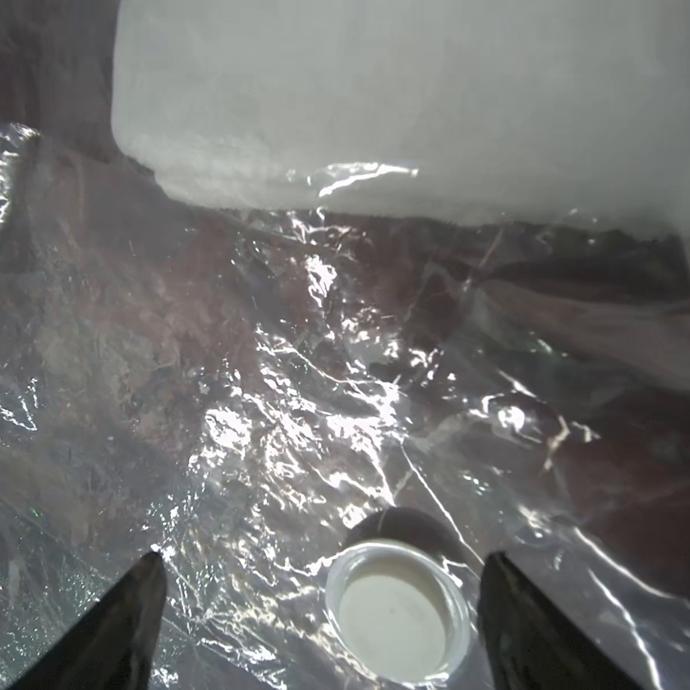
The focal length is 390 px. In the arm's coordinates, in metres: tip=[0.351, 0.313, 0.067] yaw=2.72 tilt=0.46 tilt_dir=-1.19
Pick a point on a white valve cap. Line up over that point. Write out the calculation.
White valve cap: pixel (397, 616)
Going straight down, the gripper lands at: (379, 457)
Offset right in the picture ≈ 0.010 m
Offset up in the picture ≈ -0.061 m
Picture right, in the arm's axes = (cos(yaw), sin(yaw)) = (cos(2.72), sin(2.72)) = (-0.912, 0.409)
Picture up, in the arm's axes = (-sin(yaw), cos(yaw)) = (-0.409, -0.912)
Move = offset right × picture right + offset up × picture up = 0.010 × (-0.912, 0.409) + (-0.061) × (-0.409, -0.912) = (0.016, 0.060) m
New position = tip + move = (0.351, 0.313) + (0.016, 0.060) = (0.367, 0.373) m
Distance to move = √(0.016² + 0.060²) = 0.062 m
Lined up before moving (within 0.02 m)? 0.062 ≥ 0.02, so no
